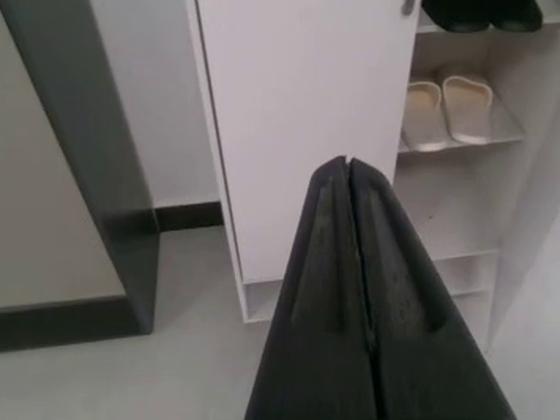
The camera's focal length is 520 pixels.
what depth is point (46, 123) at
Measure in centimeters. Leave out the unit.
61.6
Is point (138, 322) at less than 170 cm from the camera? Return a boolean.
true
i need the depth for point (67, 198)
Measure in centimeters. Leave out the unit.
70.8
